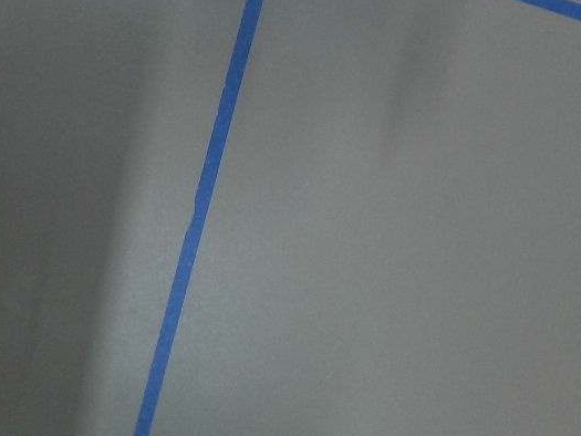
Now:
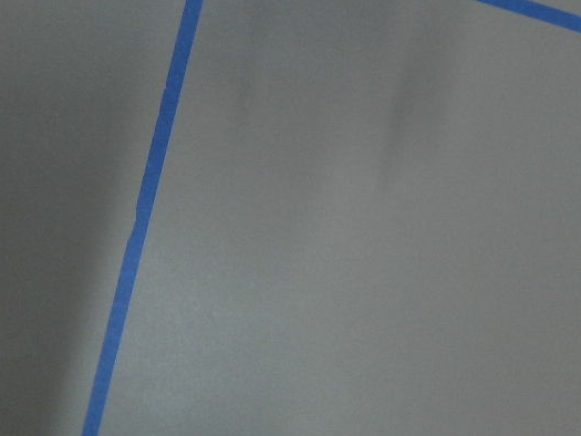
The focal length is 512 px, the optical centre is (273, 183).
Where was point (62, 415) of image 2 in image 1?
[122, 394]
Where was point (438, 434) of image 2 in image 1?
[474, 419]
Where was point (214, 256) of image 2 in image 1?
[267, 248]
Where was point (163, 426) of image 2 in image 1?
[216, 406]
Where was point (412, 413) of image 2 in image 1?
[450, 399]
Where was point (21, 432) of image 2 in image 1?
[84, 409]
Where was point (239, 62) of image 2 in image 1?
[296, 62]
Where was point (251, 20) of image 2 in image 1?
[309, 21]
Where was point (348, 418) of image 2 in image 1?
[389, 403]
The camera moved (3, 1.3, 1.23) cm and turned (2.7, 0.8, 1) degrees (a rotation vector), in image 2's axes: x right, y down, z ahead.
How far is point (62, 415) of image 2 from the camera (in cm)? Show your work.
Match in image 1: (122, 394)
Lens distortion: small
Corrected for the turn = (122, 394) rotated by (-2.7, -0.8, -1) degrees = (115, 427)
Disparity in x = 115 - 62 = 53 px
Pixels from centre = 115 - 273 = -158 px
Depth = (focal length * move right - pixels from centre * move ahead) / disparity = (512 * 3 - (-158) * 1.23) / 53 = (1536 - (-194.34)) / 53 = 1730.34 / 53 = 32.6 cm
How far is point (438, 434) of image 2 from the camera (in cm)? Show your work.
Match in image 1: (474, 419)
Lens distortion: small
Corrected for the turn = (474, 419) rotated by (-2.7, -0.8, -1) degrees = (475, 444)
Disparity in x = 475 - 438 = 37 px
Pixels from centre = 475 - 273 = 202 px
Depth = (focal length * move right - pixels from centre * move ahead) / disparity = (512 * 3 - 202 * 1.23) / 37 = (1536 - 248.46) / 37 = 1287.54 / 37 = 34.8 cm
